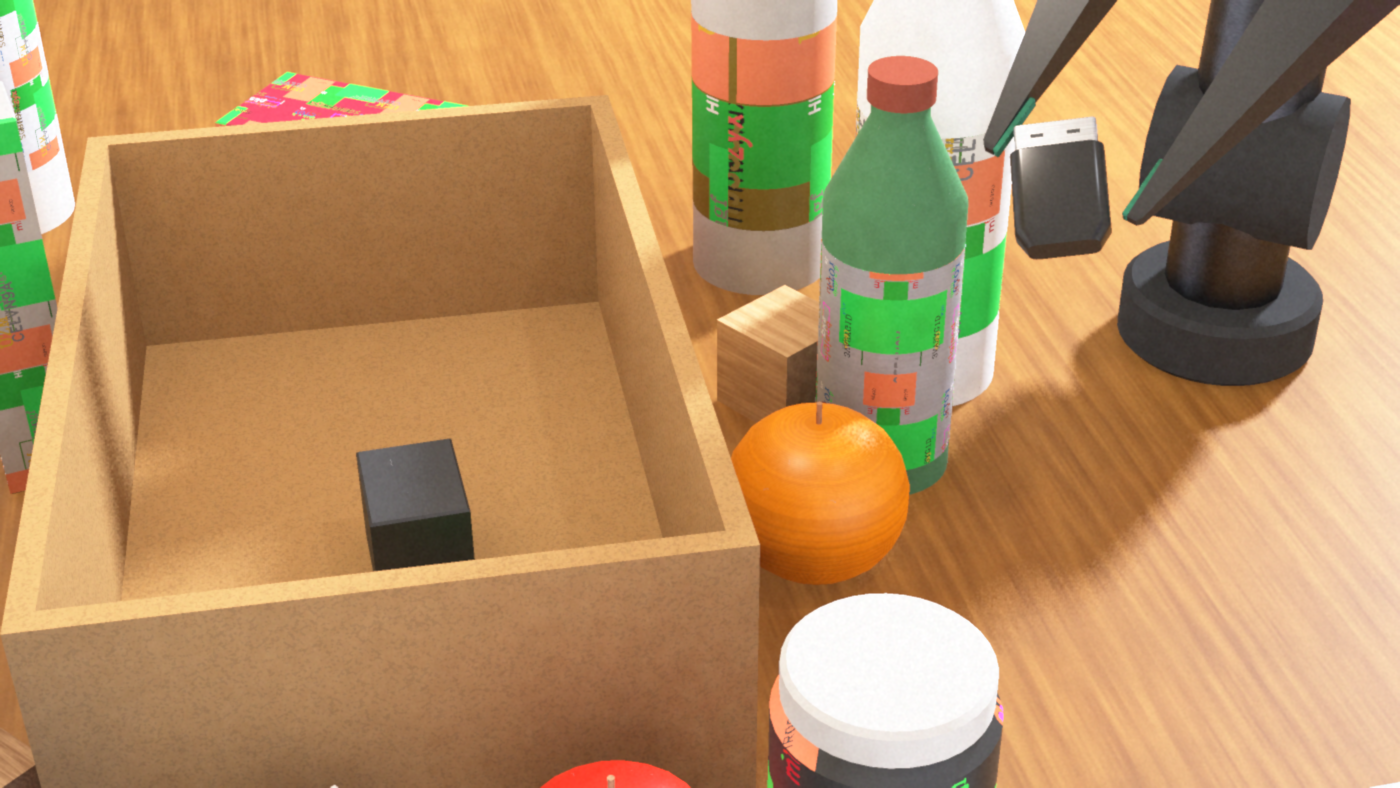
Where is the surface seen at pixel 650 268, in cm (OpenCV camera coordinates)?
(-2.2, -5.5, 85.2)

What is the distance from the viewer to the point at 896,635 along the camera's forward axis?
605 mm

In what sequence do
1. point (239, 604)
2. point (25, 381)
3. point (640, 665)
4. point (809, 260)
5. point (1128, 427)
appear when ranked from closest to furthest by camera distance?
point (239, 604) → point (640, 665) → point (25, 381) → point (1128, 427) → point (809, 260)

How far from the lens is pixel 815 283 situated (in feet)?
3.53

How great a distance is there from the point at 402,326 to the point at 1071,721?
1.414 feet

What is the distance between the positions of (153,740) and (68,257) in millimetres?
267

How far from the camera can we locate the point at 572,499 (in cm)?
90.6

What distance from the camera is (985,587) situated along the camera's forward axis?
2.810ft

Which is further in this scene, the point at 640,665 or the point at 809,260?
the point at 809,260

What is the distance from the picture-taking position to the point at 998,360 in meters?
1.01

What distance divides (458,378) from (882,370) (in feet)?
0.78

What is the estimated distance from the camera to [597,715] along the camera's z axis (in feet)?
2.36

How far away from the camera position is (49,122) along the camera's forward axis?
1.11 meters

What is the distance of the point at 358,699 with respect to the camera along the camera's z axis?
2.279 feet

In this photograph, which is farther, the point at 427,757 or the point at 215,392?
the point at 215,392

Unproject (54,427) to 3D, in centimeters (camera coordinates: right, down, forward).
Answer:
(-25.0, 1.3, 75.2)

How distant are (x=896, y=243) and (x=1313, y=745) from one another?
267mm
